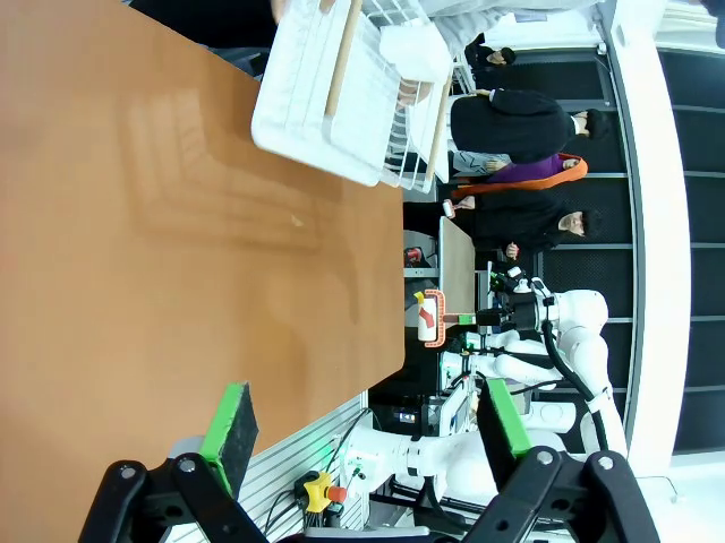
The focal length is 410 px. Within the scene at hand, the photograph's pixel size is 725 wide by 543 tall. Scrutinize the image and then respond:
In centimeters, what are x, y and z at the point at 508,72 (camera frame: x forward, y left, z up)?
(354.8, -144.4, 202.9)

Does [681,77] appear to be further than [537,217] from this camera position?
Yes

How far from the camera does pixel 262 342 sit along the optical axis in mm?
597

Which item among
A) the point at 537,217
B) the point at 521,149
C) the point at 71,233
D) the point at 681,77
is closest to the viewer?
the point at 71,233

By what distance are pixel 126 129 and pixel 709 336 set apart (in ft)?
13.799

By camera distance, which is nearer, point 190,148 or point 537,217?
point 190,148

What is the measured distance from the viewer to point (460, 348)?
2215mm

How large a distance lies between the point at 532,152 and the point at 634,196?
1.718 m

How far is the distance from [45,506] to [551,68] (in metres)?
4.428

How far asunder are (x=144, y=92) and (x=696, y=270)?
402.5 centimetres

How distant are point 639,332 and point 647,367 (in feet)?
1.064

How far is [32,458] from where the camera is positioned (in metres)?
0.252

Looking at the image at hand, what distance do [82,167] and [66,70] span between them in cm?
10.1

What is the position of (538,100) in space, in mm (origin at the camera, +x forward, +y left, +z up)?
(1998, -982, 989)

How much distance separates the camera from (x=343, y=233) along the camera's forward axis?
86.3 cm

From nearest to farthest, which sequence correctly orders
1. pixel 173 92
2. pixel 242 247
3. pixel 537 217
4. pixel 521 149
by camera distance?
pixel 173 92 → pixel 242 247 → pixel 521 149 → pixel 537 217

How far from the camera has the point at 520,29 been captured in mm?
3314

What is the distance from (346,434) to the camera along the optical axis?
3.478ft

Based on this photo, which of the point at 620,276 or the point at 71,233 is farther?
the point at 620,276

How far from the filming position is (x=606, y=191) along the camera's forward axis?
3.223 m

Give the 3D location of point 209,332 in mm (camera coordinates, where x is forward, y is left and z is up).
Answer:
(492, 193, -69)

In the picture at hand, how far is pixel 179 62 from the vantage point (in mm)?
424

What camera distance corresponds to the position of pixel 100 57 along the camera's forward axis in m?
0.316
